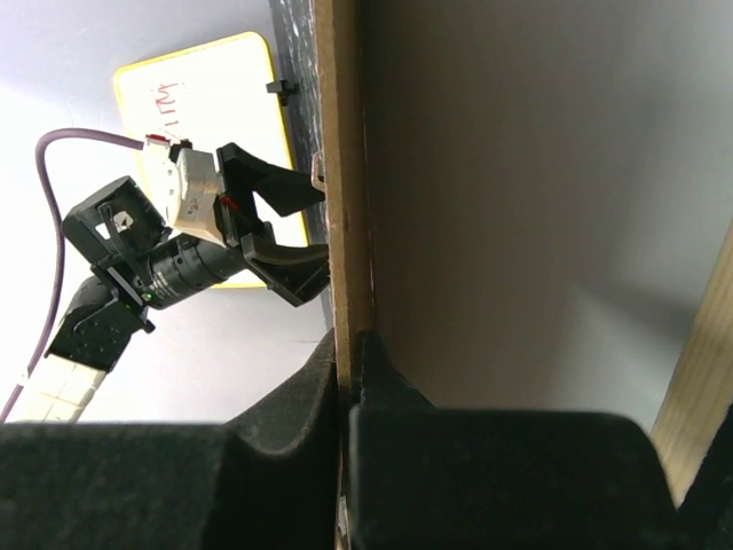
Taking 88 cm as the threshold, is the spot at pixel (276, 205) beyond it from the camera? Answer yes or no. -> No.
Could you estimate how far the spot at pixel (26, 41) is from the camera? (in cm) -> 70.3
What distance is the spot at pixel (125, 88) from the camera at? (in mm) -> 736
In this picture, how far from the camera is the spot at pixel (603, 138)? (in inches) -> 6.4
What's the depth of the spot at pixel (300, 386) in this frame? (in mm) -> 96
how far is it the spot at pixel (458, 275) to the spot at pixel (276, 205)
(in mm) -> 322
